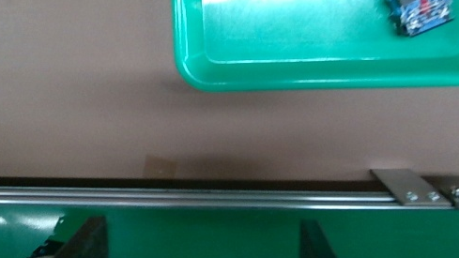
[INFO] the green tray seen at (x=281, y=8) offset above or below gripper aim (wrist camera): Up by 4.6 inches.
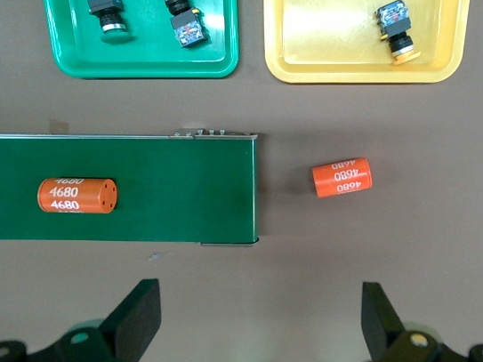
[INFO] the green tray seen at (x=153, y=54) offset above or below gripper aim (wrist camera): Up by 7.0 inches.
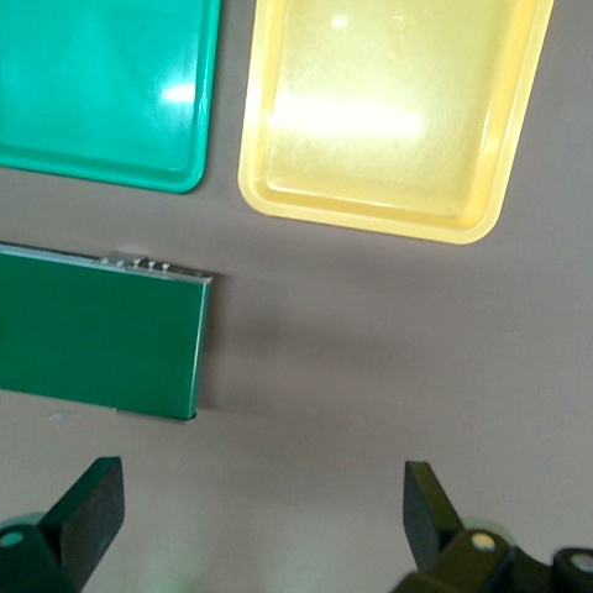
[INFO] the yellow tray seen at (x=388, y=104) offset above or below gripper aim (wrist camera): Up by 8.5 inches.
